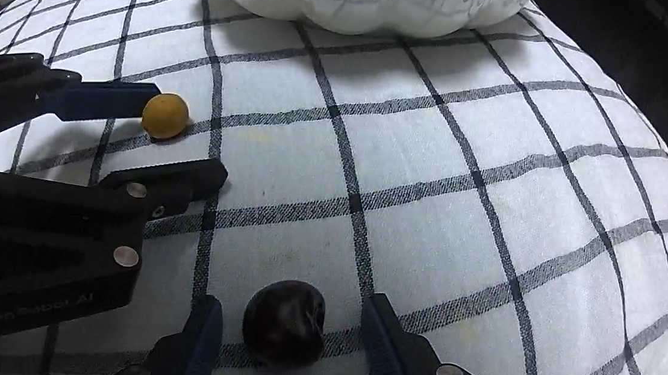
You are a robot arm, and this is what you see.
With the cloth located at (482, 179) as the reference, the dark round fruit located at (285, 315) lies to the left in the picture.
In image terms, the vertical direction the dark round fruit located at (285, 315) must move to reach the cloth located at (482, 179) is up.
